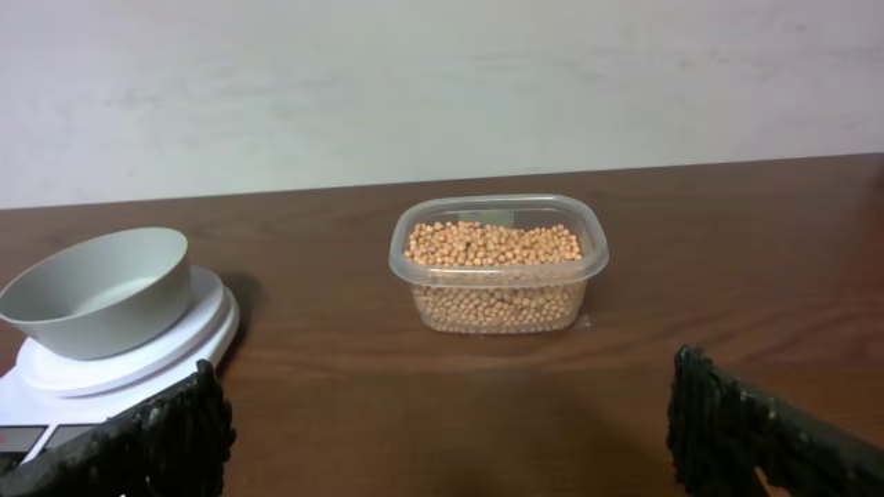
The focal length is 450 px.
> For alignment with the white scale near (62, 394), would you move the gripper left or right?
left
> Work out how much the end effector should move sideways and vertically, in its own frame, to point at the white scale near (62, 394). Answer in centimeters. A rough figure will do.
left: 25 centimeters / down: 14 centimeters
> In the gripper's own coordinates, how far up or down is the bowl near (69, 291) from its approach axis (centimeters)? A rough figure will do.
down: 11 centimeters
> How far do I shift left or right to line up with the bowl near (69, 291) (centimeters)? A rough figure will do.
left: 29 centimeters
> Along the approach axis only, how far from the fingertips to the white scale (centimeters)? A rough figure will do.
around 15 centimeters
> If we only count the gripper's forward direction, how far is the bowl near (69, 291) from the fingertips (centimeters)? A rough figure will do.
around 23 centimeters
